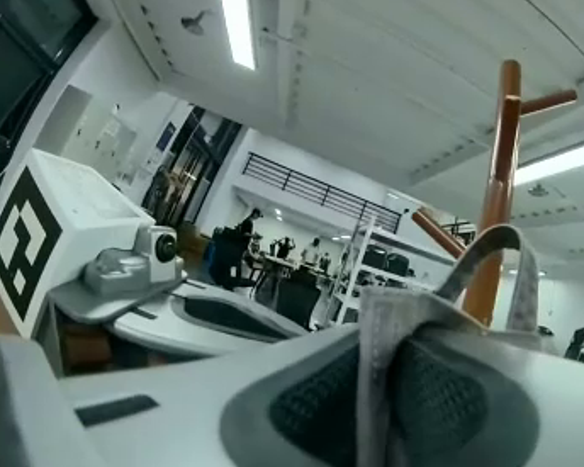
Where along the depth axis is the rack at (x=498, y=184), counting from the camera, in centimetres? The rack at (x=498, y=184) sits about 19.7 cm away.
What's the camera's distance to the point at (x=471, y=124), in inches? I'd say 66.7 in.
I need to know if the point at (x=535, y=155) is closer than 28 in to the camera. no
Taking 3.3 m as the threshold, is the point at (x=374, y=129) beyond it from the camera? no
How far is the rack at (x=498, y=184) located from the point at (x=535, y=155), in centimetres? About 236.6 cm, straight-line.
